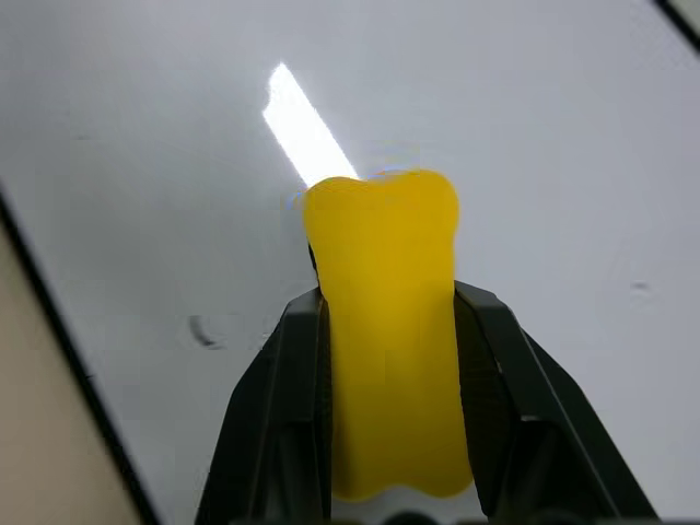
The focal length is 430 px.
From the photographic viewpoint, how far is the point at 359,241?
9.2 cm

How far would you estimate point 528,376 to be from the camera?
2.58 inches

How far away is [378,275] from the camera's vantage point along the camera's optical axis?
8.9 cm

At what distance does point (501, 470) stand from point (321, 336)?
3.6cm

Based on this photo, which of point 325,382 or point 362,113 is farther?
point 362,113

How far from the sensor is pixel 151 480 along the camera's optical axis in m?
0.101

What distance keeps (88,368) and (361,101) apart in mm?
101

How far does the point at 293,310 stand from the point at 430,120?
72 mm

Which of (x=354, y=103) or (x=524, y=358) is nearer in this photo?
(x=524, y=358)

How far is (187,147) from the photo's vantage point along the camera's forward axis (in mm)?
118

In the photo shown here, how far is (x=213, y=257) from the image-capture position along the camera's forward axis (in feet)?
0.369

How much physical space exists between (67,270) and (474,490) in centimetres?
11.5

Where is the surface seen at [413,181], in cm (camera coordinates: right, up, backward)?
(1.5, 1.8, -9.5)

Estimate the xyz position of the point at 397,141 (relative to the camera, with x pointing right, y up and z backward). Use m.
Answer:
(0.014, 0.034, -0.121)

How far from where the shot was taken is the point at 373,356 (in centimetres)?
8.6

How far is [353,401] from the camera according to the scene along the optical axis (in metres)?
0.085

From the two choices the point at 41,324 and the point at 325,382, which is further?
the point at 41,324

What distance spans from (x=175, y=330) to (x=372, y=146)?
72 millimetres

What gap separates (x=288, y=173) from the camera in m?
0.118

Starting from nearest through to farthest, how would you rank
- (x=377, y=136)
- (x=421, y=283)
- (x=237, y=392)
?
(x=237, y=392) → (x=421, y=283) → (x=377, y=136)

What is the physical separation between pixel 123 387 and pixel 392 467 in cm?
6.8

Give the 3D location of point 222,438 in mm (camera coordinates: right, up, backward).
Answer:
(-17, -25, -60)

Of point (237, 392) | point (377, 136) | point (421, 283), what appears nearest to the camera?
point (237, 392)
